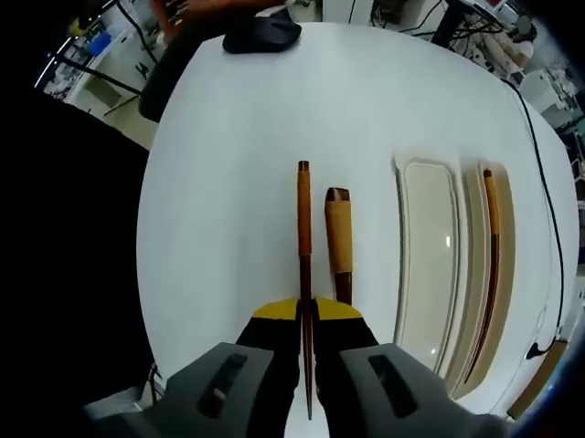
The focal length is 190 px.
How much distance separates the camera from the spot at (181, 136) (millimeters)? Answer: 147
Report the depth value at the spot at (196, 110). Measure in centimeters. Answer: 15.1
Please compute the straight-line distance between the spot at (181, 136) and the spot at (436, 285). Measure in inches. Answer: 10.0
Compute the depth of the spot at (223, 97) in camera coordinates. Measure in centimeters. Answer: 15.1
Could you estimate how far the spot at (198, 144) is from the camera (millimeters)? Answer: 144
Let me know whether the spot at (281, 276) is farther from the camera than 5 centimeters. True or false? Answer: true
